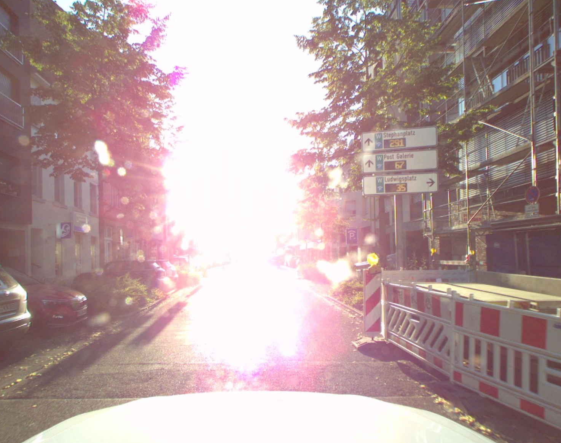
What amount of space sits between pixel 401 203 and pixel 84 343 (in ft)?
78.2

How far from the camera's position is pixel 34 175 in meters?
17.3

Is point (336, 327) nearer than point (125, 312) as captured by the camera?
Yes

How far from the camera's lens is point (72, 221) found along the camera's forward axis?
781 inches

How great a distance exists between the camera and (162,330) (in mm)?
7488

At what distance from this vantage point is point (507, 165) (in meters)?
13.2

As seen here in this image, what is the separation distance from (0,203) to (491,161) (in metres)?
18.2

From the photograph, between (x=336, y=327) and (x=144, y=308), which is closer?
(x=336, y=327)

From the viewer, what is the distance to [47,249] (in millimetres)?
17534

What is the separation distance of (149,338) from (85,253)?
58.6ft

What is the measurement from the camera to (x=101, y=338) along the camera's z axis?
6772 mm

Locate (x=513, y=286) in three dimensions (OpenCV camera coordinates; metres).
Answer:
(3.52, 1.01, 5.96)

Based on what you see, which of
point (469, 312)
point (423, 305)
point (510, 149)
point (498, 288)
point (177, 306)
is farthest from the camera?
point (510, 149)

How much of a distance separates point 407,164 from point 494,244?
2.81 meters

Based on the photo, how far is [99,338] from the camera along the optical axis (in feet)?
22.4

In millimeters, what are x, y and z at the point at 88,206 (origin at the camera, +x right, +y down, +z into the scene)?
(-12315, -898, 22555)

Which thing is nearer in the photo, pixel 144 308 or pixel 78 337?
pixel 78 337

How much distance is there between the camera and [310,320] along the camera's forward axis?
27.7 ft

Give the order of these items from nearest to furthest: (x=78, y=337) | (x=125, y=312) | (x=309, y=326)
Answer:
(x=78, y=337)
(x=309, y=326)
(x=125, y=312)

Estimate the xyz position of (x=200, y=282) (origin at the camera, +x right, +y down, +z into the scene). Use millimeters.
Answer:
(-4781, 3530, 20817)

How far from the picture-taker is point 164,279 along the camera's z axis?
15.4 meters

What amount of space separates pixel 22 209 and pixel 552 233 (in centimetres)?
1826

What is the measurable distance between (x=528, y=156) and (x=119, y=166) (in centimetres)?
1280
